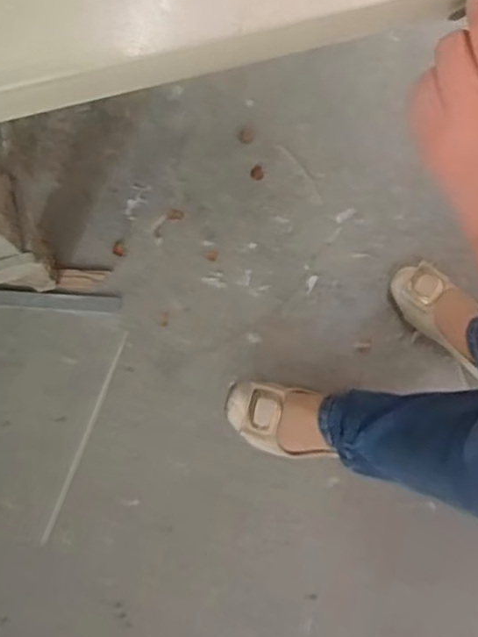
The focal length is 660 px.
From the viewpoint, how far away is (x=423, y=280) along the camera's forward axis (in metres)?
1.038

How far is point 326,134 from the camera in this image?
1.094m

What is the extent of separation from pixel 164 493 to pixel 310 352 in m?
0.309

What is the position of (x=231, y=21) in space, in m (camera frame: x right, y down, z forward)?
(-0.003, -0.140, 0.297)

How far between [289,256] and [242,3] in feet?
2.568

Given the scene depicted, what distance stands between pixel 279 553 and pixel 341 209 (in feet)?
1.760

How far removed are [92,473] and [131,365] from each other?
0.169 metres

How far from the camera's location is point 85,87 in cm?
30.6

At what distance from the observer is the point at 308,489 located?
1049 millimetres

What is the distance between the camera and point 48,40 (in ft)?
0.958

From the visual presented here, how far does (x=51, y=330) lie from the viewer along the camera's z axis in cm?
104.1

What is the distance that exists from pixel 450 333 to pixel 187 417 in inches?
16.46

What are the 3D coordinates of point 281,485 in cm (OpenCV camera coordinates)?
(6.1, 24.6, 104.4)

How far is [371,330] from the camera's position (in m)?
1.073

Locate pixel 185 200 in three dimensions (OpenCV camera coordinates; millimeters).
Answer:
(-88, -195, 1072)

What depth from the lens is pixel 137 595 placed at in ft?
3.355

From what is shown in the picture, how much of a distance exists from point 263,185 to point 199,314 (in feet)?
0.782

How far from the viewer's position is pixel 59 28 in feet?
0.963
